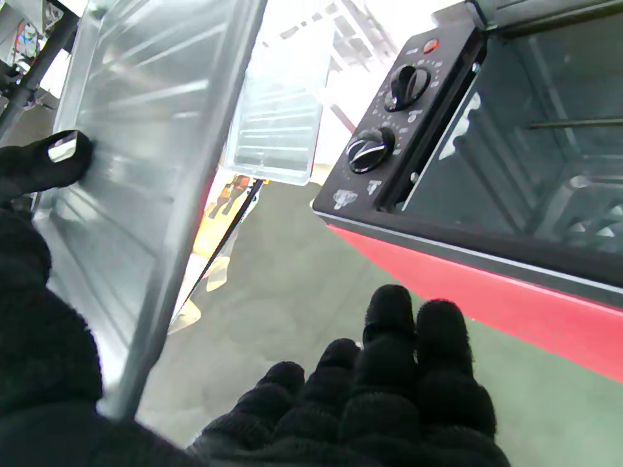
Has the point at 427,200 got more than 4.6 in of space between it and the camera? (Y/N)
Y.

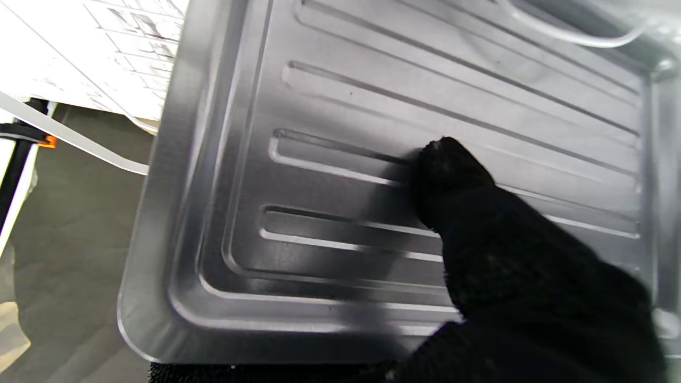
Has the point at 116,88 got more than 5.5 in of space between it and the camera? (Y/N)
Y.

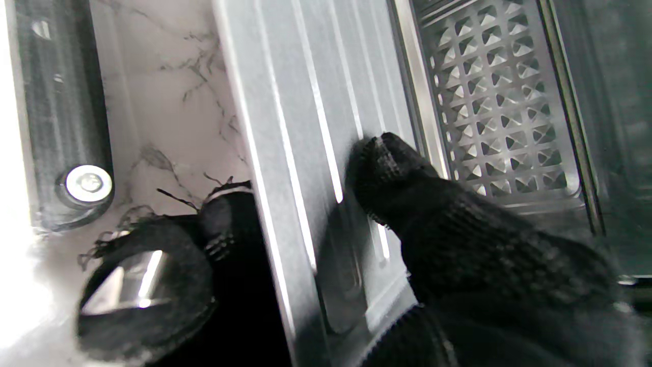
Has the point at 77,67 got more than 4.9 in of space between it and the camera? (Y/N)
N.

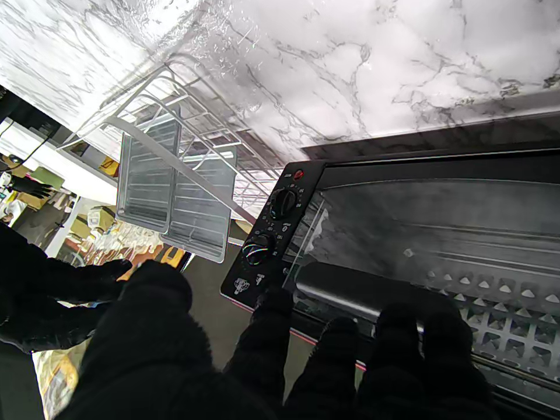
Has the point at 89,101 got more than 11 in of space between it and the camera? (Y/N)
Y.

